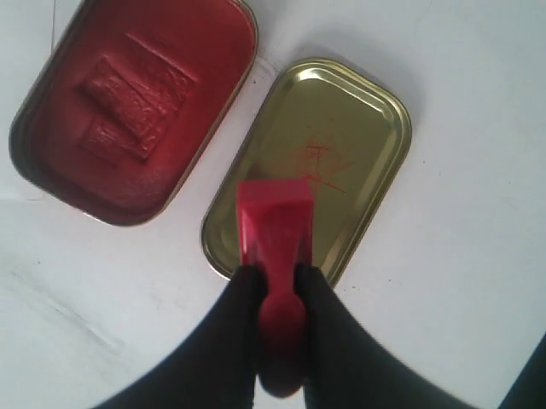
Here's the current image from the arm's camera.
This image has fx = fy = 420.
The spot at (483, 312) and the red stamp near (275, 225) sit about 214 mm from each other.
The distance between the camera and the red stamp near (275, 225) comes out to 111 mm.
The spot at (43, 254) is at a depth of 231 mm.
